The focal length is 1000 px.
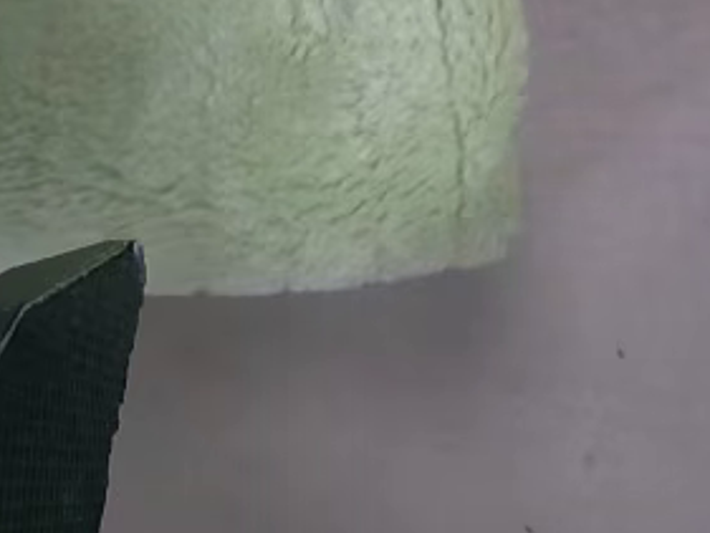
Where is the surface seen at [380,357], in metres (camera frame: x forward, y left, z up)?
(0.147, -0.004, -0.013)

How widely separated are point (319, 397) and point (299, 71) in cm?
4.6

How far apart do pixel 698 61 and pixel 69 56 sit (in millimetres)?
110

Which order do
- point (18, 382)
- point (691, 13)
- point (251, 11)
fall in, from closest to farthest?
point (18, 382)
point (251, 11)
point (691, 13)

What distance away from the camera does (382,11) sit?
140mm

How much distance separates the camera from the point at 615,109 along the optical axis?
0.555 ft

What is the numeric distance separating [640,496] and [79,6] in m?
0.107

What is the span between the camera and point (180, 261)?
0.135m

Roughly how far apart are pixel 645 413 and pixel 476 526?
0.106 ft

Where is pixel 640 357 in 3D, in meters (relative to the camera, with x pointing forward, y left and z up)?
(0.157, -0.045, -0.014)

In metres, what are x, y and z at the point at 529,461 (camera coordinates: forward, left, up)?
(0.150, -0.026, -0.029)

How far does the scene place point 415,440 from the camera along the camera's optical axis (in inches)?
5.78

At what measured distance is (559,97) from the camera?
0.547 feet

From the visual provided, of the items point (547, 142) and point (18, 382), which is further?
point (547, 142)

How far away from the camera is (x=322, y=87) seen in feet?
0.442

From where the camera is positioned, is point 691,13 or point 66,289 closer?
point 66,289

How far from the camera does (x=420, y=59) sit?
0.461ft

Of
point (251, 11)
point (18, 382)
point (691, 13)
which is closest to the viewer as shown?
point (18, 382)

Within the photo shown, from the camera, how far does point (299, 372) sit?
14.4 centimetres

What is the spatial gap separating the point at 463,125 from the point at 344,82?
0.064 ft

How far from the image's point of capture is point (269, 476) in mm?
140

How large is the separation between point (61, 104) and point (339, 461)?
0.203 ft
